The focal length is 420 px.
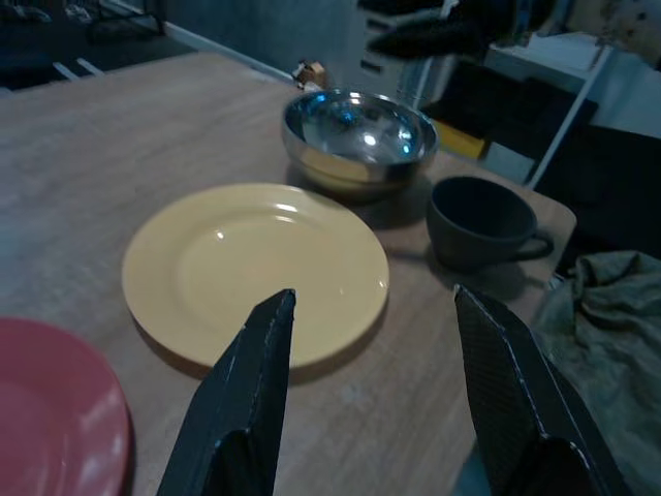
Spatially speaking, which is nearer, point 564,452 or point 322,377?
point 564,452

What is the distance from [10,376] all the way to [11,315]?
0.06m

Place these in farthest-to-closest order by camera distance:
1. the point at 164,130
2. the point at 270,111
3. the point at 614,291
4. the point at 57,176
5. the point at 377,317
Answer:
the point at 614,291, the point at 270,111, the point at 164,130, the point at 57,176, the point at 377,317

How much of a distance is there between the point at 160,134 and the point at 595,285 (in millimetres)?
875

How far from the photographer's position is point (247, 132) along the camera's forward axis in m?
0.54

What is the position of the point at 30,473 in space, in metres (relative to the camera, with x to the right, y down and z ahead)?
(-0.156, 0.115, 0.213)

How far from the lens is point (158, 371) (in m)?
0.27

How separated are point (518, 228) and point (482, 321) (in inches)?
12.97

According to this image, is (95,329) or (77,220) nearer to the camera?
(95,329)

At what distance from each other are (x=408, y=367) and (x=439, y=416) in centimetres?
4.0

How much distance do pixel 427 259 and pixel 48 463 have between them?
1.054 ft

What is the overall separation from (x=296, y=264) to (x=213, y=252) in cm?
7.2

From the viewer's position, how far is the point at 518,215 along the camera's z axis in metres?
0.39

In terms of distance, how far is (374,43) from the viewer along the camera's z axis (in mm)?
347

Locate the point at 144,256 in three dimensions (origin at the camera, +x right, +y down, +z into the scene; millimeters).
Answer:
(-152, 6, 332)

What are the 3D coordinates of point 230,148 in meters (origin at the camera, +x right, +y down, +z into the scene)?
(-0.126, -0.122, 0.505)

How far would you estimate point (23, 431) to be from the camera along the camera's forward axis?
227 mm

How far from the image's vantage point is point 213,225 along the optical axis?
37.8cm

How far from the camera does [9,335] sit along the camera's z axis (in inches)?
10.32

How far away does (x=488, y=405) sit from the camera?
83mm

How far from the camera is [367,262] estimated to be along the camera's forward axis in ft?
1.23

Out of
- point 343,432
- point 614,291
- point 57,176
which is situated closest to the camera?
point 343,432
